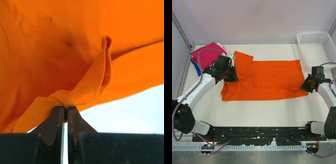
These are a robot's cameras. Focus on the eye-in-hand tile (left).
Need depth of the point at (63, 9) from the camera. Answer in centimeters.
=> 26.0 cm.
How far does the camera sit from the shirt at (58, 42) in centimeters?
=> 27.0 cm.
Give me the depth of the point at (96, 138). Answer in centimeters.
=> 3.4 cm.
Give me the range from the camera to the point at (136, 11). Answer in centimeters.
=> 31.4 cm.
